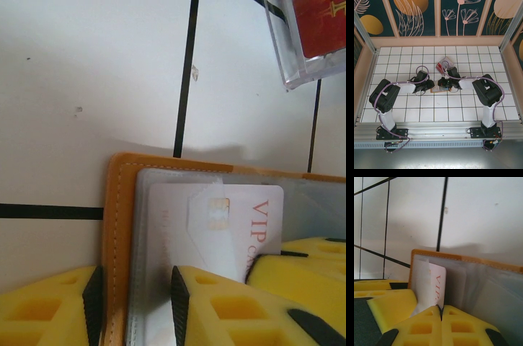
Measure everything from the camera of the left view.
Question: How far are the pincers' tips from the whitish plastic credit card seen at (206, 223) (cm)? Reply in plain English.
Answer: Distance from the claw tips to the whitish plastic credit card seen at (206, 223) is estimated at 3.0 centimeters.

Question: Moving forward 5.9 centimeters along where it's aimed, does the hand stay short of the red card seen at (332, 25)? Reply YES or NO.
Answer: YES

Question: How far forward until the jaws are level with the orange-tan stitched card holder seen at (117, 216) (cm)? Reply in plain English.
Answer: The orange-tan stitched card holder seen at (117, 216) lies ahead of the gripper tips, along the gripper axis, by 0.7 centimeters.

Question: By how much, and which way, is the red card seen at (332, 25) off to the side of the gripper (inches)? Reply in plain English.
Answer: For the fingers to line up with the red card seen at (332, 25), the hand should shift 3.4 inches right.

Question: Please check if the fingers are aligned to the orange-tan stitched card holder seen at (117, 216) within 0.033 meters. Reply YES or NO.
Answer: YES

